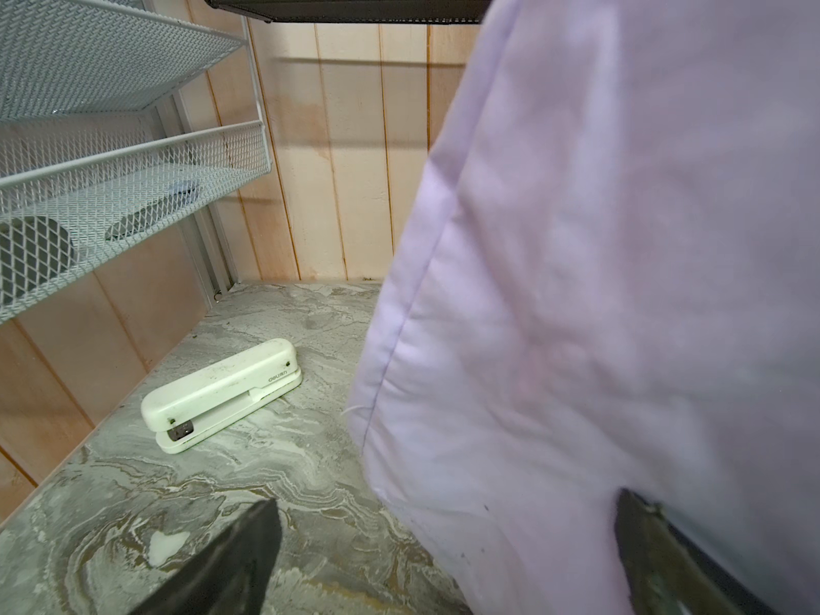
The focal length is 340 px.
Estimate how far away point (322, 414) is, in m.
0.276
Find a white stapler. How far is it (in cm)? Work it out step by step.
Position in the image: (224, 389)
Opposite edges: (209, 364), (237, 420)
Size in the image = sqrt((237 - 209)^2 + (420 - 364)^2) = 63 px
Physical size ≈ 4.5 cm
Depth = focal length * physical size / size in the image = 340 * 4.5 / 63 = 24.3 cm
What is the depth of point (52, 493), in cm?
22.0
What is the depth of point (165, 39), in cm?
24.7
